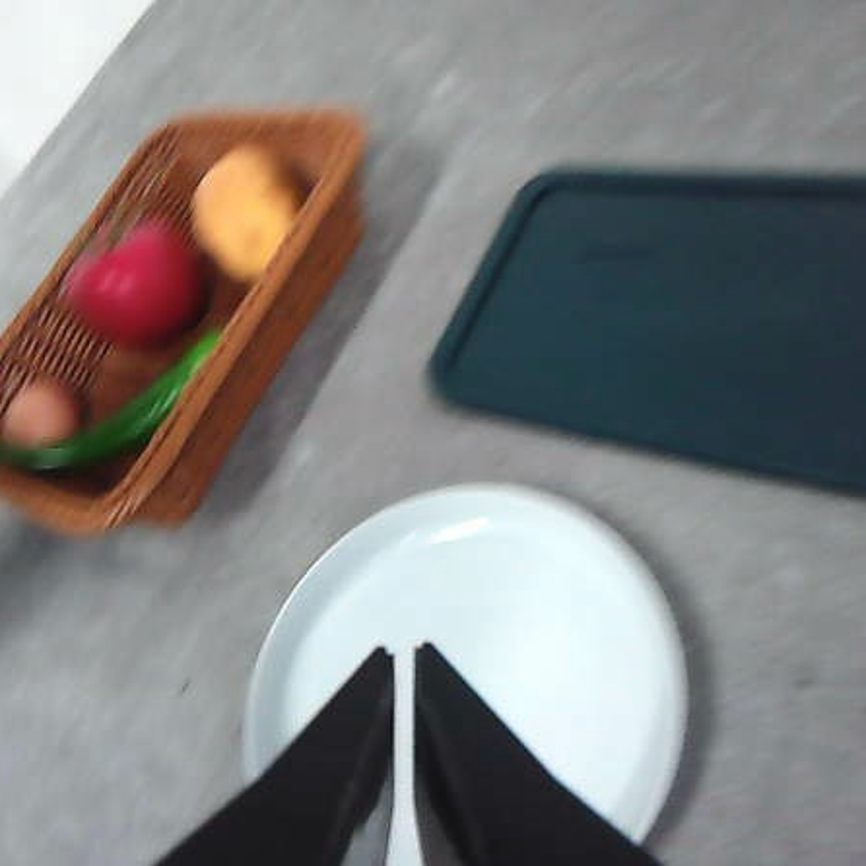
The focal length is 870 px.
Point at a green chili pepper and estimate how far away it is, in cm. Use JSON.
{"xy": [127, 428], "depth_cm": 50.0}
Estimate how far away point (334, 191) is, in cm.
47.9
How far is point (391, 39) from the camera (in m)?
0.655
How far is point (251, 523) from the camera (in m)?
0.469
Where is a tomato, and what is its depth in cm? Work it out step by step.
Pixel: (136, 292)
Opposite edges: (83, 320), (199, 256)
Apparent size = sqrt((199 - 83)**2 + (320 - 256)**2) = 132 px
Actual size ~ 8.2 cm
Depth = focal length * actual size / apparent size = 870 * 8.2 / 132 = 54.0 cm
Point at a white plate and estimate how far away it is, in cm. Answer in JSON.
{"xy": [532, 597], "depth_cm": 37.0}
